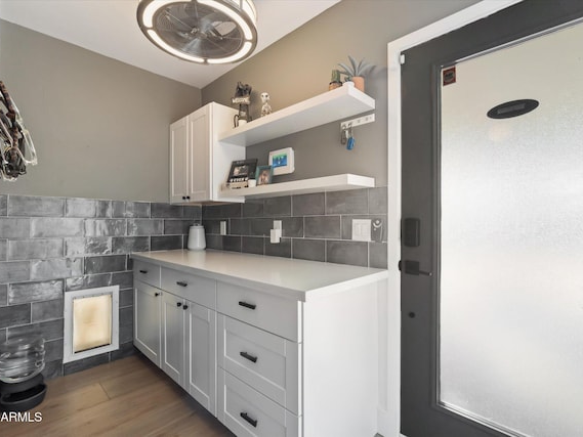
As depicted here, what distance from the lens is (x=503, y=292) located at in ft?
4.37

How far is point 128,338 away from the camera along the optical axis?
2707mm

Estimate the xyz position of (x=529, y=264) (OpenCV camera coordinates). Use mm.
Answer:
(1000, 194, 1258)

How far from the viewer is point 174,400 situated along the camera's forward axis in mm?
2007

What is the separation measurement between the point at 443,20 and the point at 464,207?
3.02 ft

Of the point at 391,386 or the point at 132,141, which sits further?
the point at 132,141

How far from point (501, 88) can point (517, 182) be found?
0.43 meters

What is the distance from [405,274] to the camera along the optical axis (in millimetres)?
1610

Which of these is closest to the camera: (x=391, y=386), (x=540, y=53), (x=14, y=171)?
(x=14, y=171)

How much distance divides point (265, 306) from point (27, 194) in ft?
6.97

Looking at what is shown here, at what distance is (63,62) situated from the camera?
245cm

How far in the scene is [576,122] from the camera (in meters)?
1.14

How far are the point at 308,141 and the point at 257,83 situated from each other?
0.84 meters

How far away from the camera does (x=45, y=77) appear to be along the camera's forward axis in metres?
2.38

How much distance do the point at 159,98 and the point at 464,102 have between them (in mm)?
2685

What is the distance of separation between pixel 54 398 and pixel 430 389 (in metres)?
2.38

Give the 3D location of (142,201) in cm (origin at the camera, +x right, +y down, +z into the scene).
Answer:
(-138, -16, 284)

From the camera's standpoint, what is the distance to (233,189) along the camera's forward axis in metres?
2.37

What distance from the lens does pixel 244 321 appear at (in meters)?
1.48

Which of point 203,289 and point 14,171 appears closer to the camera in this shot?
point 14,171

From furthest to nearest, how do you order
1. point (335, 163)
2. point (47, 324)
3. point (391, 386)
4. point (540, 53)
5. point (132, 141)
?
point (132, 141) > point (47, 324) > point (335, 163) > point (391, 386) > point (540, 53)

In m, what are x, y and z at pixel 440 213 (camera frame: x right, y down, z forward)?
(0.75, -0.03, 1.51)

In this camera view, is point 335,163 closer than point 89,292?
Yes
